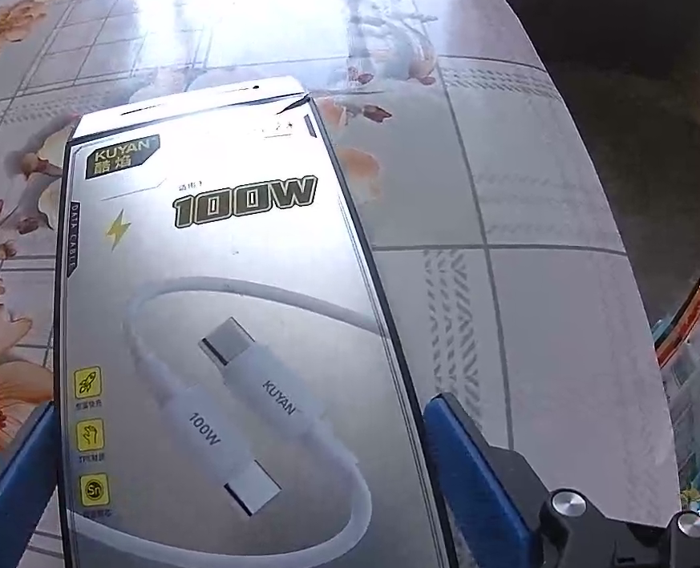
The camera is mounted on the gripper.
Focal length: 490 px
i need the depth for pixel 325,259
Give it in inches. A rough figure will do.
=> 5in
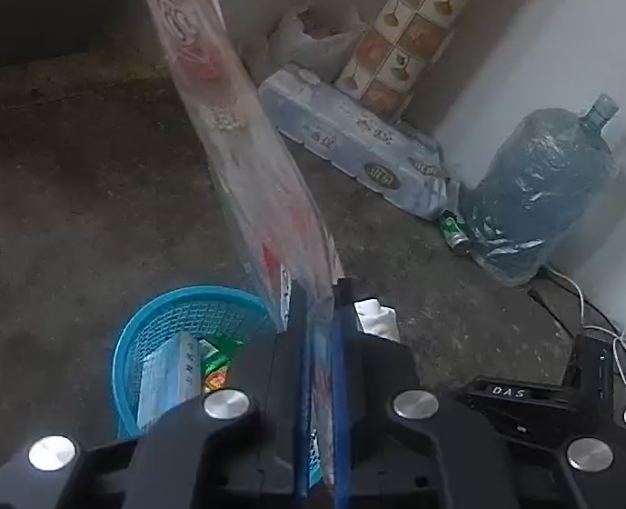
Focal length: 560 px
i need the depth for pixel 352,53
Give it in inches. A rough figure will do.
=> 53in
